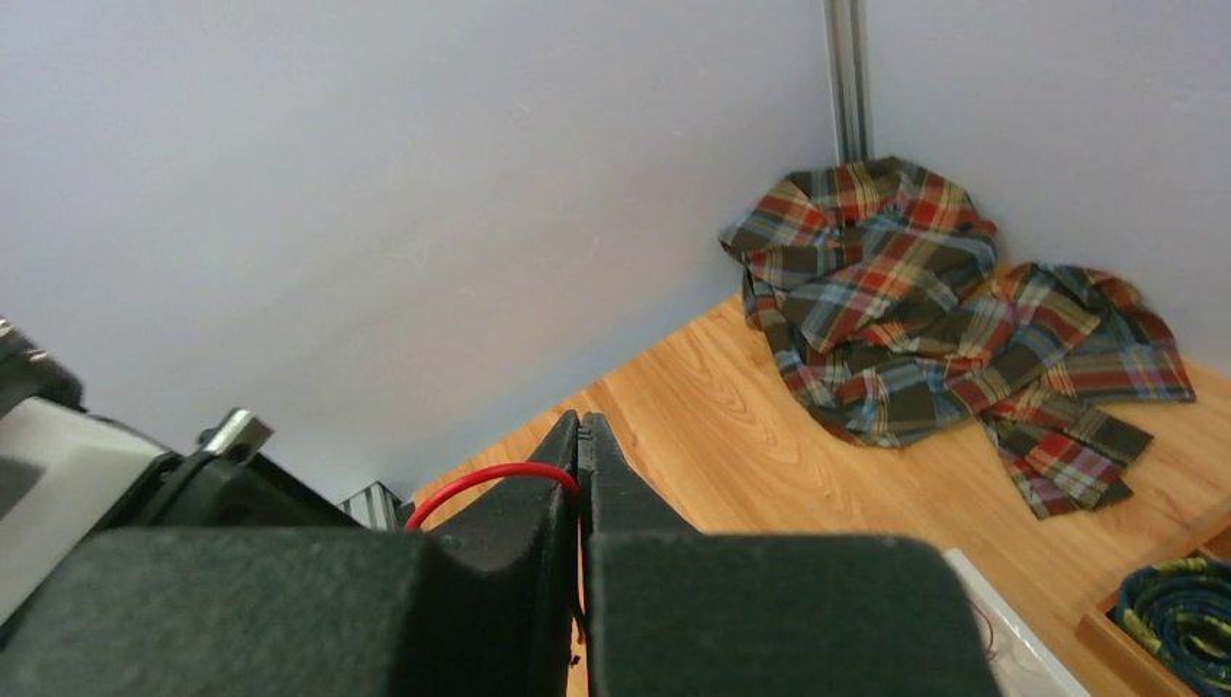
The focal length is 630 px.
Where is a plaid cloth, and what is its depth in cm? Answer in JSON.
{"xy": [921, 341], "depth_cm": 61.3}
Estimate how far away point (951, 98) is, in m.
0.621
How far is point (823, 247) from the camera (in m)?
0.697
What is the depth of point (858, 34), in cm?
67.8
